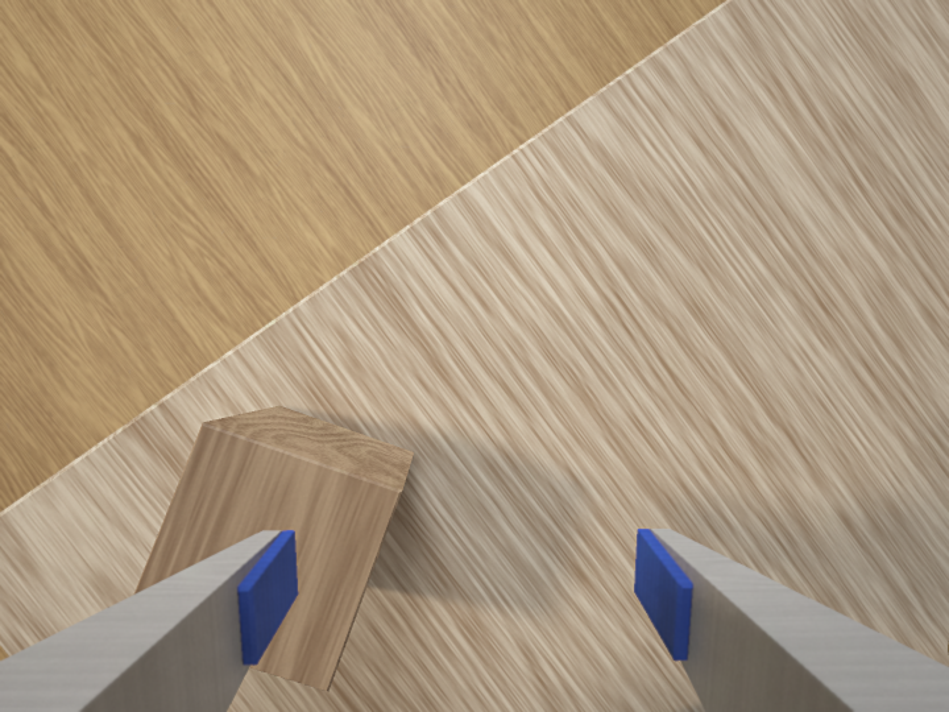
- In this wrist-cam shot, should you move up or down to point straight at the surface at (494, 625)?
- Looks like down.
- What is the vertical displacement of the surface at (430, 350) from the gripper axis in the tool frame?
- The surface at (430, 350) is 2.9 cm up.
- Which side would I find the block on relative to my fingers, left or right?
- Left!
